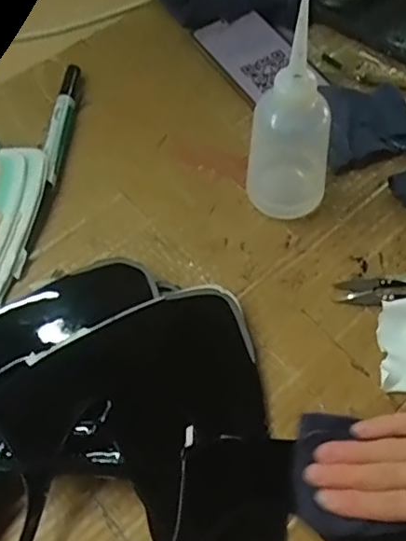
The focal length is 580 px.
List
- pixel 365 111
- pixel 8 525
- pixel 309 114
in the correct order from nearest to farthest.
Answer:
1. pixel 8 525
2. pixel 309 114
3. pixel 365 111

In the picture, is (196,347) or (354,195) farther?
(354,195)

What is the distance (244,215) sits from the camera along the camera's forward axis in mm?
501

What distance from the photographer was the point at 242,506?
0.366 m

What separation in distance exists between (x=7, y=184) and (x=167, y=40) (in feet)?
0.745

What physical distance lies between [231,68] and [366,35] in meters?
0.143

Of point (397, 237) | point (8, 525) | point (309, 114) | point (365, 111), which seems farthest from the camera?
point (365, 111)

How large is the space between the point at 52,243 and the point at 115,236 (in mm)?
51

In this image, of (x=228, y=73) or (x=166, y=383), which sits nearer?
(x=166, y=383)

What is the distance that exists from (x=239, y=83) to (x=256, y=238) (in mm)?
171

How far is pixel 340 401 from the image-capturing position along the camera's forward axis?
40.9 cm

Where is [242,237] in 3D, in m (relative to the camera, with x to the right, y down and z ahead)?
(0.033, -0.027, 0.487)

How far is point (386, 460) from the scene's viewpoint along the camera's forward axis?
14.26 inches

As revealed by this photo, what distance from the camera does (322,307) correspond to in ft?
1.471

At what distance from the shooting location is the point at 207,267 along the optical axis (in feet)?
1.557

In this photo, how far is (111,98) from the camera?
57.5 cm

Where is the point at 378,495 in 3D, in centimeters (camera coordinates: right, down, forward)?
(11.2, 14.3, 35.3)

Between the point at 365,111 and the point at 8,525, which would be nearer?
the point at 8,525

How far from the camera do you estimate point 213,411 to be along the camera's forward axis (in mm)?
390

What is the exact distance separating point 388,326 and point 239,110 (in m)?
0.250

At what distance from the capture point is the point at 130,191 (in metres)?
0.514

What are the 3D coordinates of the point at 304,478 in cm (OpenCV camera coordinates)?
(6.7, 13.7, 37.1)

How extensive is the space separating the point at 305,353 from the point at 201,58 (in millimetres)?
321
